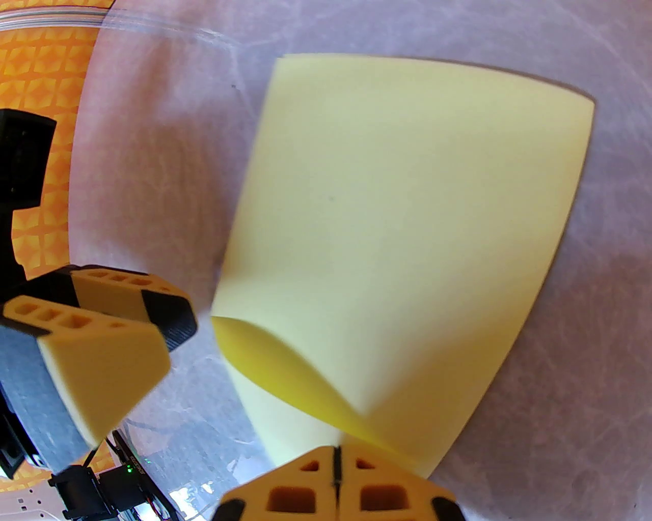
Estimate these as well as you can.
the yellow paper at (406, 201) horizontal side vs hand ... right
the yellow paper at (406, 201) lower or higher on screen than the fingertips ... higher
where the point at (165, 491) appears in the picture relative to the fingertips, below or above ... below
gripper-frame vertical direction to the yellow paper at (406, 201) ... up
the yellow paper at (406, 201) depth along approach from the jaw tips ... 0.023 metres
